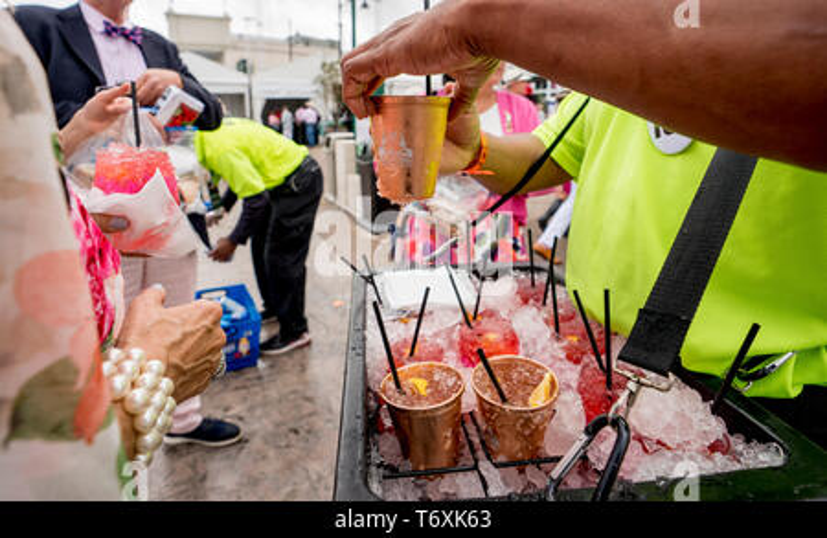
**Question:** Jaw opening for the black drinking straw near x=609, y=336?
**Answer:** 0.5 cm

**Question:** What would you say the width of the pearl bracelet is?
**Answer:** 4.5 cm

**Question:** how far away is the pearl bracelet near x=142, y=397 from the black drinking straw near x=609, y=336
**Answer:** 38.9 cm

**Question:** How far is the pearl bracelet from me, looking through this camera?
**Answer:** 36.8 cm

